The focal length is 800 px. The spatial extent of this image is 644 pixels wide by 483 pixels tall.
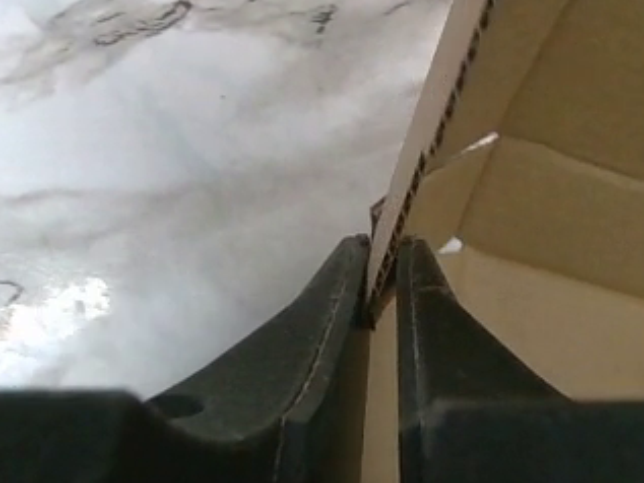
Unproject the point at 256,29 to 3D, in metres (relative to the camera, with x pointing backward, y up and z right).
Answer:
(-0.173, 0.047, -0.014)

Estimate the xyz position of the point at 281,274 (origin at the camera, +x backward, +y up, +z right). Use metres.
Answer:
(-0.167, -0.007, -0.008)

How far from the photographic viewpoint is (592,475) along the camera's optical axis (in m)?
0.032

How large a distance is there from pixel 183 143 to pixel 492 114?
0.209ft

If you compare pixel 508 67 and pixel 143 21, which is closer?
pixel 508 67

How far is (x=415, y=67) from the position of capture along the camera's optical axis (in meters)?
0.180

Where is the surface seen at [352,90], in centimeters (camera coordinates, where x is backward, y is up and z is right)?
(-17.6, 3.4, 0.7)

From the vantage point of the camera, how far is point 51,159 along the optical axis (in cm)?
16.1

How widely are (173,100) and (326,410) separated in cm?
10.5

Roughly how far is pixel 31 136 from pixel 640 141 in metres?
0.119

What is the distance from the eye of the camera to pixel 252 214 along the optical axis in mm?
168

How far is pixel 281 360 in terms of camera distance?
0.304ft

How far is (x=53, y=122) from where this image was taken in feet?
0.533

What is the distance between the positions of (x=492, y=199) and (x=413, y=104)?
0.030 meters

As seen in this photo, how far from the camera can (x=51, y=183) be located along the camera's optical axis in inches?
6.33

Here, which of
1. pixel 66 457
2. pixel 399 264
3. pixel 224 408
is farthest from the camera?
pixel 399 264

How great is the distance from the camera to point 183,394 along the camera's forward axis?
0.273ft

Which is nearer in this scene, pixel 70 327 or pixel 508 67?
pixel 508 67

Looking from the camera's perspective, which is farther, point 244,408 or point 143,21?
point 143,21

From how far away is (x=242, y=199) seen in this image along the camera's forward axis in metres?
0.168

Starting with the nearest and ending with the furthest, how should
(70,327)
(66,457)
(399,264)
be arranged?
(66,457)
(399,264)
(70,327)

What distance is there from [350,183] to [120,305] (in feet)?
0.171
